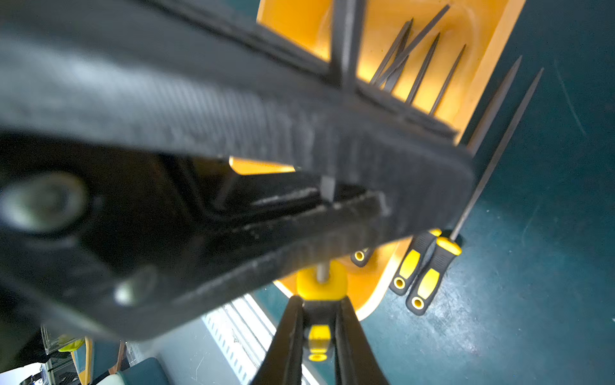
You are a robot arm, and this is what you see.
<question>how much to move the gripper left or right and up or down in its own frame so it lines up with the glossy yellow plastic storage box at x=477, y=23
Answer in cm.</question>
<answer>right: 11.8 centimeters, up: 11.9 centimeters</answer>
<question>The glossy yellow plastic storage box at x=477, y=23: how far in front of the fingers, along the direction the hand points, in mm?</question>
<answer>approx. 123 millimeters</answer>
